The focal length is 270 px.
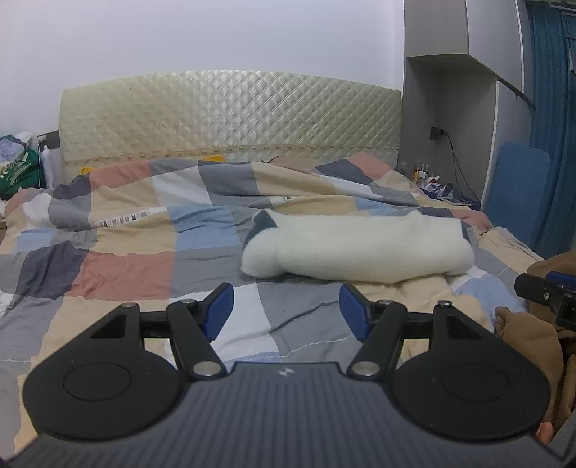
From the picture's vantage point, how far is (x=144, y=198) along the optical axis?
77.3cm

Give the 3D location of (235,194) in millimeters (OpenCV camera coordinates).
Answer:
(-162, -96, 824)

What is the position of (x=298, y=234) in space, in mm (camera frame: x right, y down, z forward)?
(22, 19, 551)

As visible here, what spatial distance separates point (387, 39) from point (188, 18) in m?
1.201

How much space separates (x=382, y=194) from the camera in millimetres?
922

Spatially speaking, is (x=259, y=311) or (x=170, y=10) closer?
(x=259, y=311)

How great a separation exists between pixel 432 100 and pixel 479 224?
1.139 m

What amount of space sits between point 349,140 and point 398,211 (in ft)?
2.285

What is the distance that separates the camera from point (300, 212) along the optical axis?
80.4 cm

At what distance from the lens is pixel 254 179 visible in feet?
2.688

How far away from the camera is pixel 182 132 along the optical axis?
1080mm

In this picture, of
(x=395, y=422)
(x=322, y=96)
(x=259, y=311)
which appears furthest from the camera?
(x=322, y=96)

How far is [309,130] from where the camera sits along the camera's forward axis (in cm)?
126.2

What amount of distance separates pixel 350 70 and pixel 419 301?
136.8cm

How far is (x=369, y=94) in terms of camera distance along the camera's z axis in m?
1.301

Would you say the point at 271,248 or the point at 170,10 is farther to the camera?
the point at 170,10

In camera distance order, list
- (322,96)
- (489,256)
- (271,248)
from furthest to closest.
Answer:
(322,96), (489,256), (271,248)

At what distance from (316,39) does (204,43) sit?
1.956ft

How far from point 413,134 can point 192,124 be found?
1305 mm

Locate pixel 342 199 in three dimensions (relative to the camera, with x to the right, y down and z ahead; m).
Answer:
(0.173, -0.082, 0.843)

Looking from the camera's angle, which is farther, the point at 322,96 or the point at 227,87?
the point at 322,96

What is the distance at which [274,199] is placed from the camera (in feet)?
2.681

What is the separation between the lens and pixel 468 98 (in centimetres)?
128.9
